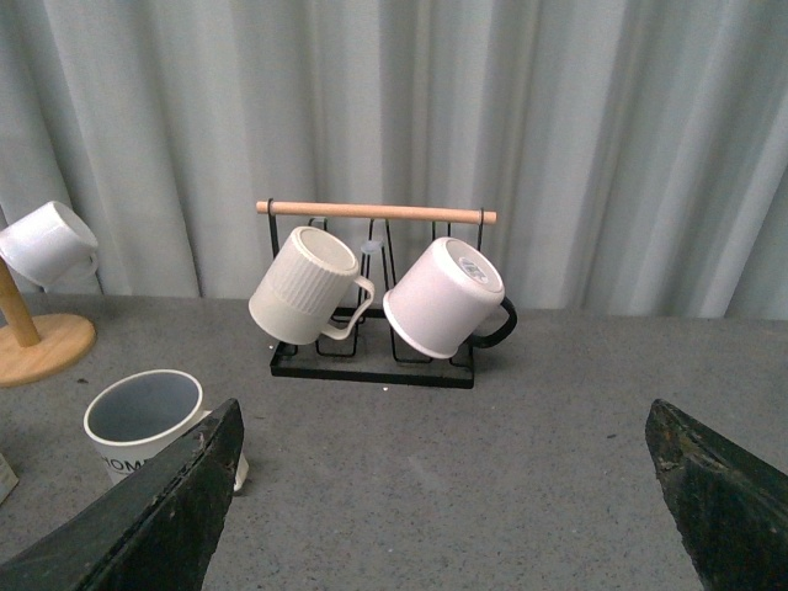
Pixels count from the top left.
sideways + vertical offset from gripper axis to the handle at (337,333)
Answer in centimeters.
Left 7.0 cm; down 22.3 cm.
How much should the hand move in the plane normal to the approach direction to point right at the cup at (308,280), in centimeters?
Left 9.0 cm; down 14.4 cm.
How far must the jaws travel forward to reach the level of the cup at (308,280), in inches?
13.1 in.
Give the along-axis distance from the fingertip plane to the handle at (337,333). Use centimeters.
36.3 cm.
